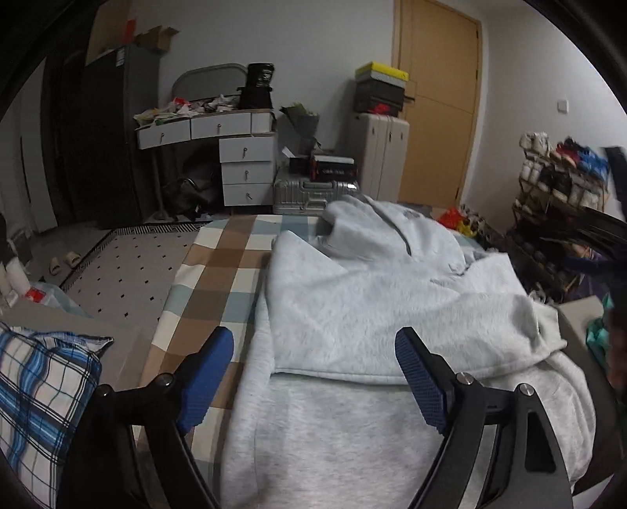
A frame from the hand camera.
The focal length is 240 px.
Distance of the wooden door located at (435, 106) relative to the silver suitcase located at (314, 192)?

around 1429 mm

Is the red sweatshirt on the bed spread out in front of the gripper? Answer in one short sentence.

The garment in front of the gripper is light grey, not red.

Estimate how far from the lens point (320, 430) is.

around 203 mm

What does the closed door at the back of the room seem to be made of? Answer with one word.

Wood

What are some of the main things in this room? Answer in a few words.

Clothing, bed, desk, suitcases, door, shoe rack

